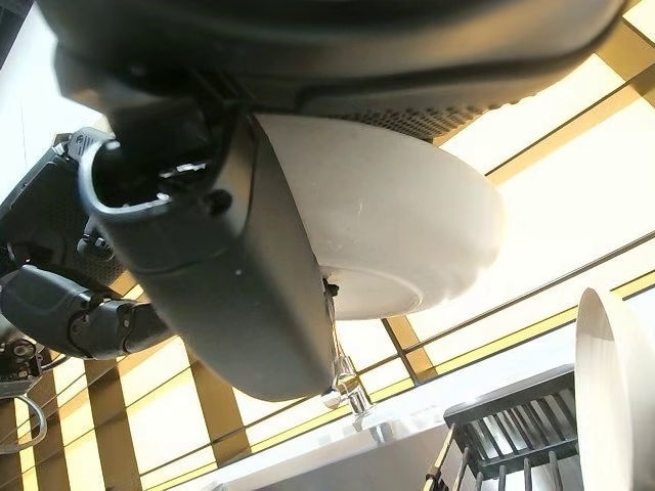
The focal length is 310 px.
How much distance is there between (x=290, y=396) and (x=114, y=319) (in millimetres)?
162

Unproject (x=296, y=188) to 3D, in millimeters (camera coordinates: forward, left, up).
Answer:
(84, 9, 18)

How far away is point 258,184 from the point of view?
0.204 ft

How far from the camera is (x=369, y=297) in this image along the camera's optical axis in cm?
14.6

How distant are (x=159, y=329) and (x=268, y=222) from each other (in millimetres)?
179

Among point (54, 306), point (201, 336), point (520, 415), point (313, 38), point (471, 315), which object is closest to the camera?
point (313, 38)

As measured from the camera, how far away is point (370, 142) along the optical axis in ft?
0.262

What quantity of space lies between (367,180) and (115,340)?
7.77 inches

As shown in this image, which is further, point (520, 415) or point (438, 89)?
point (520, 415)

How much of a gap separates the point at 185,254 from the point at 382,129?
5.5 cm

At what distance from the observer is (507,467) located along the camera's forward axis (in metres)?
0.392

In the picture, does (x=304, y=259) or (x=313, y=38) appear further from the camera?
(x=304, y=259)

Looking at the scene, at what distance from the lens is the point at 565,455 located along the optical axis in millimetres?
360

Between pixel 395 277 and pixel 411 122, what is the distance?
0.056 m

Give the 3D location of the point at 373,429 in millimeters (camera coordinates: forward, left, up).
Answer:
(549, -80, -309)

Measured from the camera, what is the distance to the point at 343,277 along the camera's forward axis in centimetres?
11.8

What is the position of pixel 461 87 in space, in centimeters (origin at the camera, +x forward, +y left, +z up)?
(6.1, -2.6, 3.3)

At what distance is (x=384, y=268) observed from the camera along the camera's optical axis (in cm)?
11.0

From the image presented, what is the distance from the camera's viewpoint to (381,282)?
0.125 meters

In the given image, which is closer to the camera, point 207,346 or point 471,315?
point 207,346

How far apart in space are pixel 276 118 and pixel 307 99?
0.034 ft

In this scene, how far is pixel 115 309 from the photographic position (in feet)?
0.649

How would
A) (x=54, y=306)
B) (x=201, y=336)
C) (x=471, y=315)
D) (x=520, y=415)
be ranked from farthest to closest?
(x=471, y=315), (x=520, y=415), (x=54, y=306), (x=201, y=336)
